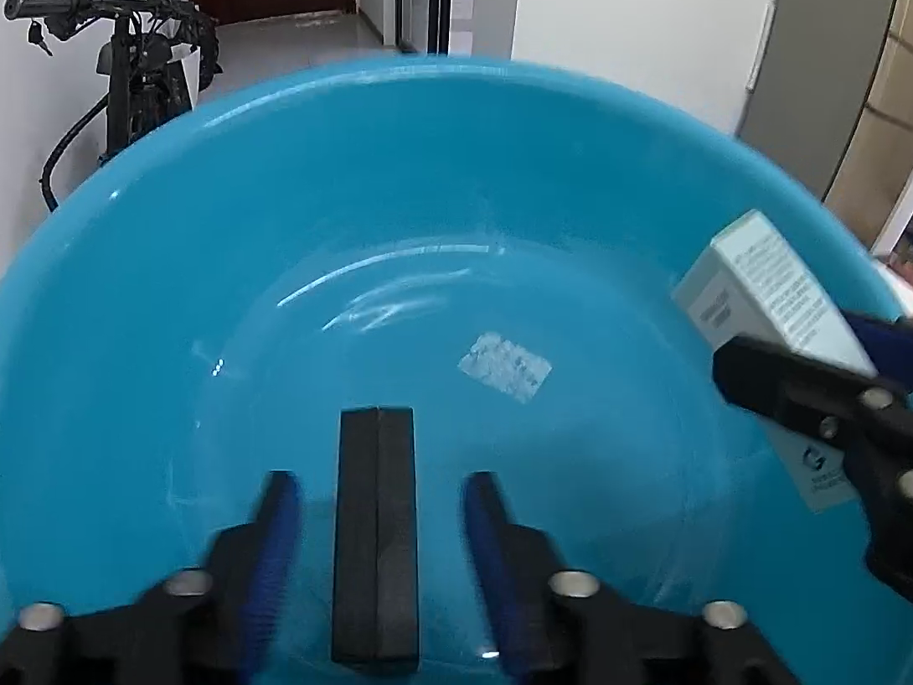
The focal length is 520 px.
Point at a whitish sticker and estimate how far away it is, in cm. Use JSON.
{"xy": [496, 363], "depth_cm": 23.3}
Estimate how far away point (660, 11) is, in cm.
106.1
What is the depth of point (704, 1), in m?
1.022
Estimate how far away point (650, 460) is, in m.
0.199
